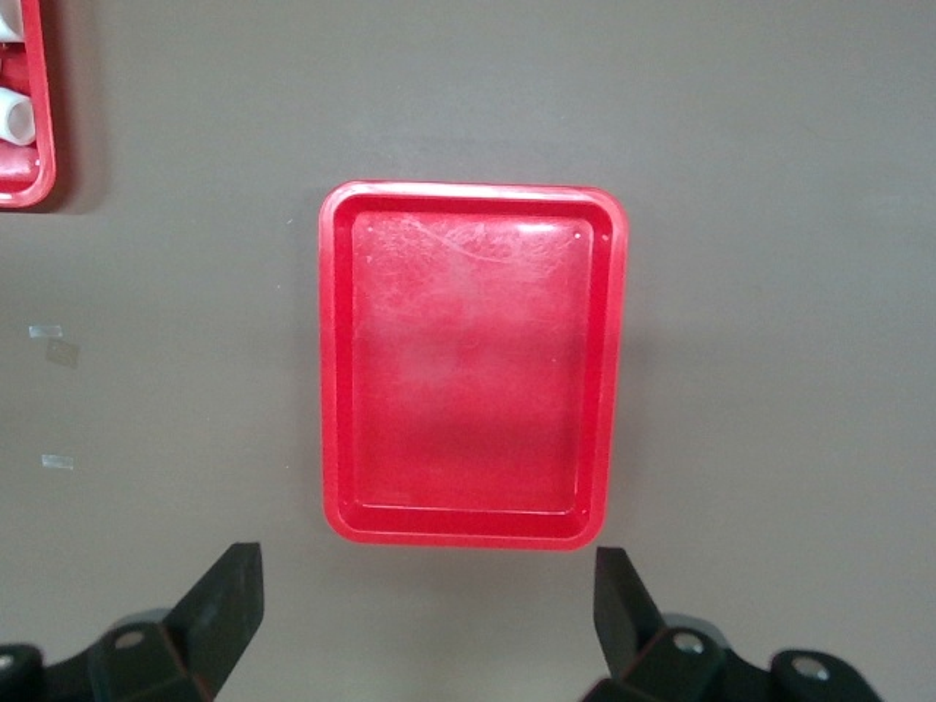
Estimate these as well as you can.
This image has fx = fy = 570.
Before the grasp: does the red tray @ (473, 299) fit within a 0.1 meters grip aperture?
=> no
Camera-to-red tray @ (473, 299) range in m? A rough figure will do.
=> The picture puts the red tray @ (473, 299) at a depth of 0.52 meters.
